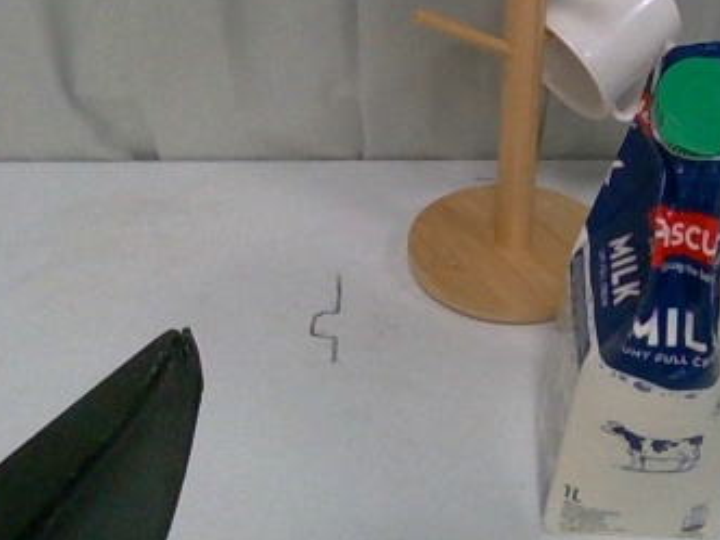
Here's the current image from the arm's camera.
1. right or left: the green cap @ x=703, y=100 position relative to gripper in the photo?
right
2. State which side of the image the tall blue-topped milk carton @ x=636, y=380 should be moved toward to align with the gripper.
left
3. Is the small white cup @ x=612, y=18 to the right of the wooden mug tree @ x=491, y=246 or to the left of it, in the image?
right
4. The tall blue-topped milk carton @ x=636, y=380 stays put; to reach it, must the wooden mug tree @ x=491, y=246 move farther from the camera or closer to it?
closer
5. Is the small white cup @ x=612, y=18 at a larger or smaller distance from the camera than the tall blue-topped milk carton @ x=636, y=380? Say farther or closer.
farther
